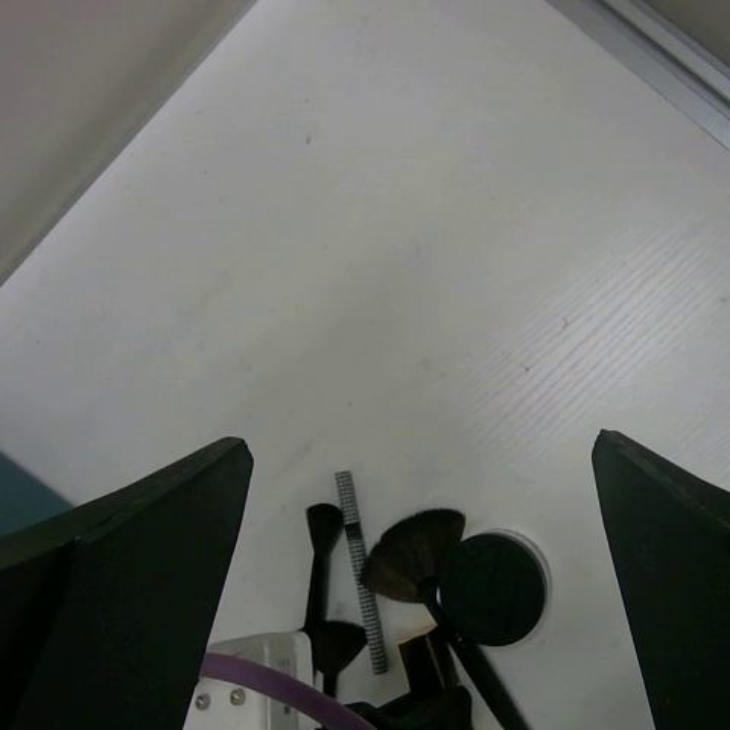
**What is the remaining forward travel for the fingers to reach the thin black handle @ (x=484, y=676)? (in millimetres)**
7 millimetres

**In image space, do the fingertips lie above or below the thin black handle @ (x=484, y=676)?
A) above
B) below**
A) above

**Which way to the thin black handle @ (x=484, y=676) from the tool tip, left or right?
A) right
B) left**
A) right

